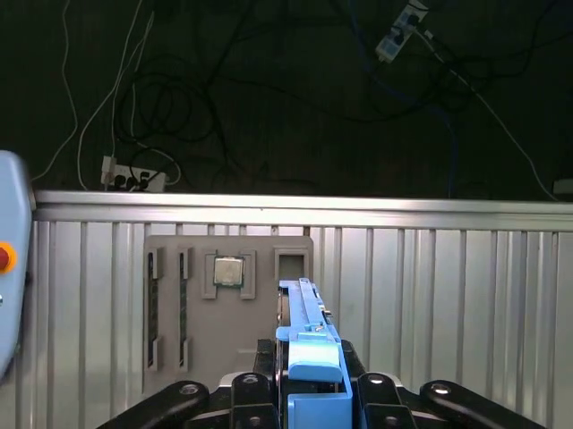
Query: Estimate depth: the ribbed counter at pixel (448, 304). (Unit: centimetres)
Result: About 44.8 cm
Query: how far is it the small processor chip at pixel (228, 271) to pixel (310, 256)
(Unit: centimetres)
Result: About 10.1 cm
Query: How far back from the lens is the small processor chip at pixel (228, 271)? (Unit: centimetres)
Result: About 42.2 cm
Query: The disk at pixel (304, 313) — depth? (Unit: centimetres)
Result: About 16.6 cm
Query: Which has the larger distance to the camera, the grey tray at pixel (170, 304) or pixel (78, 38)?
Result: Pixel (78, 38)
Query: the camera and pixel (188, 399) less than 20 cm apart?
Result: Yes
